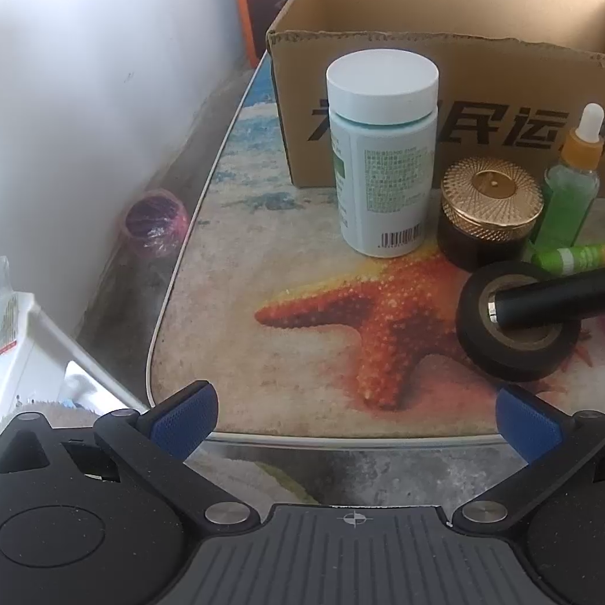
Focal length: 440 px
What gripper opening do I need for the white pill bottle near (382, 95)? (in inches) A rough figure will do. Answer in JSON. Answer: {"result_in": 2}
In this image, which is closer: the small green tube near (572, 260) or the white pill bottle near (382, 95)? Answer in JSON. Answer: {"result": "white pill bottle"}
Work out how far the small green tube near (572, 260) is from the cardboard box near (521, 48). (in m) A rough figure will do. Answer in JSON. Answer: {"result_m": 0.12}
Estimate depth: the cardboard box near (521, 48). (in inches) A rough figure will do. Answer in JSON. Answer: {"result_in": 7}
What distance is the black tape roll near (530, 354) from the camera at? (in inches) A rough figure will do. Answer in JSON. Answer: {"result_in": 7}
